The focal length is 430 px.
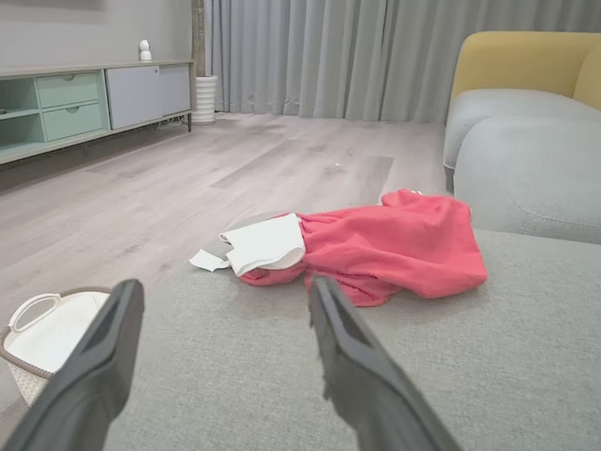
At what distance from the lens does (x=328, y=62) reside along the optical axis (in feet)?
12.875

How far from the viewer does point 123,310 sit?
0.086 metres

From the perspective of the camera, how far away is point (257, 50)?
4.031m

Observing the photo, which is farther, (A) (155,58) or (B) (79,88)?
(A) (155,58)

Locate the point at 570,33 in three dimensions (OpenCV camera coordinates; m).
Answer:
(1.512, -1.081, 2.716)

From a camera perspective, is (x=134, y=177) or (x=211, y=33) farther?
(x=211, y=33)

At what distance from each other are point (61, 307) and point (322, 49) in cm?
362.3

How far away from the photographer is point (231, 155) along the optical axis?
2.561 metres

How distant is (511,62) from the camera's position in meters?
2.771

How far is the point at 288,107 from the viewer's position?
4136mm

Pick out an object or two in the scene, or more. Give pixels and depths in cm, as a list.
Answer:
- cabinet (14, 107): 181.5 cm
- curtains (364, 9): 371.3 cm

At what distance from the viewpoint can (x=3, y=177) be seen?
1937 mm

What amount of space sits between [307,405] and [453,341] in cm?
12.9

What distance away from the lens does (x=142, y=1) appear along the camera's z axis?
299.8 centimetres

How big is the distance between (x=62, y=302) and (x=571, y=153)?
1.131 meters

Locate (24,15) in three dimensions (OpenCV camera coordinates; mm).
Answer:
(-1428, -1113, 2059)

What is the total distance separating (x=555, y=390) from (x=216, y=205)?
152.3 cm
